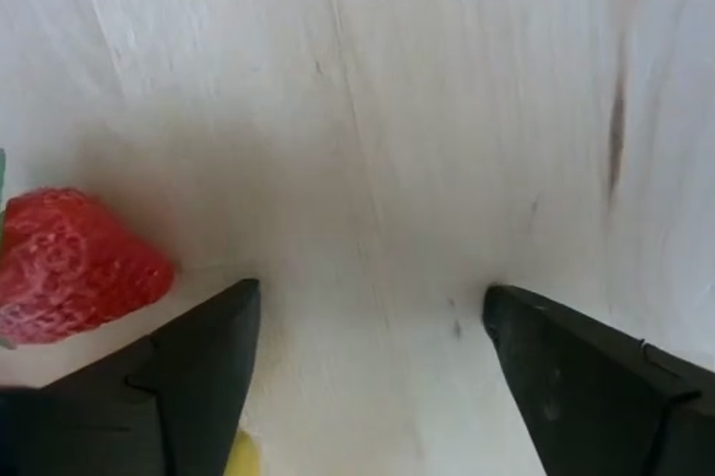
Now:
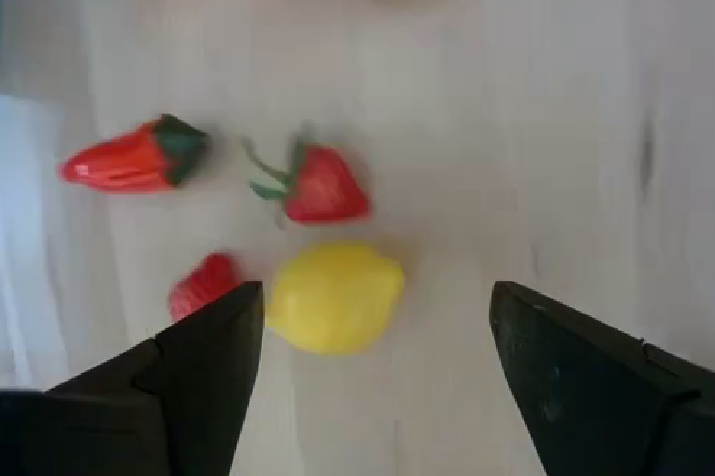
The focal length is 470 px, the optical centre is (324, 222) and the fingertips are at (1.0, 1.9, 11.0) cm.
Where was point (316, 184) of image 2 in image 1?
[40, 275]
